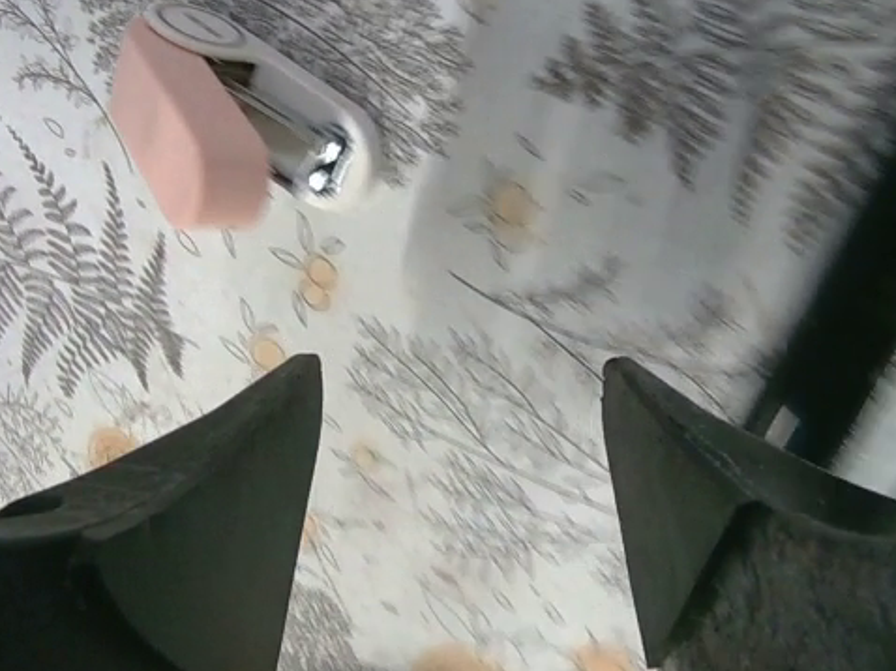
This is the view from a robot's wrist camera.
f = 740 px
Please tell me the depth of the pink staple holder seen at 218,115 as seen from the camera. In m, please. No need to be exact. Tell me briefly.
The depth is 0.15 metres.
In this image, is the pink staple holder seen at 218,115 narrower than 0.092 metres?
yes
